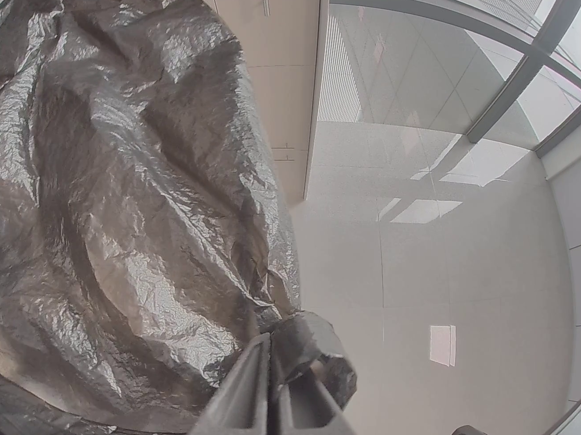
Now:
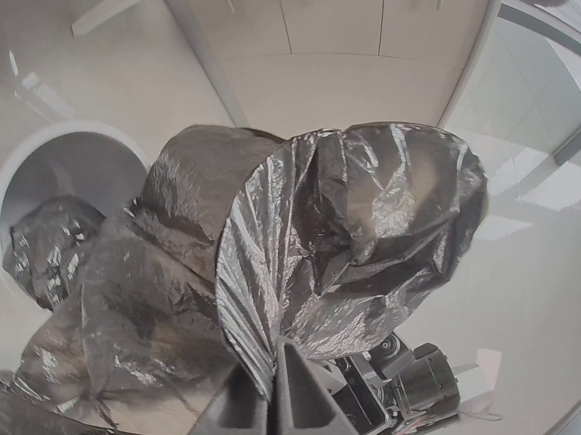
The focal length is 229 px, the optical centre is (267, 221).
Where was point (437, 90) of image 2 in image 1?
[297, 89]
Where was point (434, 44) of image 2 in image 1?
[278, 47]
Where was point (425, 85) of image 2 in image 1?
[284, 87]
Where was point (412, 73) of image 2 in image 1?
[268, 78]
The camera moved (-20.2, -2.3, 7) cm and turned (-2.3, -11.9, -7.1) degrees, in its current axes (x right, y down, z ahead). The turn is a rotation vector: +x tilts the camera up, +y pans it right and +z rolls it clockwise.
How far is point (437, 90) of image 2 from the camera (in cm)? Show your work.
Match in image 1: (297, 89)
Lens distortion: too large to triangulate
Estimated depth: about 47.2 cm
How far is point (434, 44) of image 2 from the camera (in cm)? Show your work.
Match in image 1: (278, 47)
Lens distortion: too large to triangulate
Estimated depth: about 36.3 cm
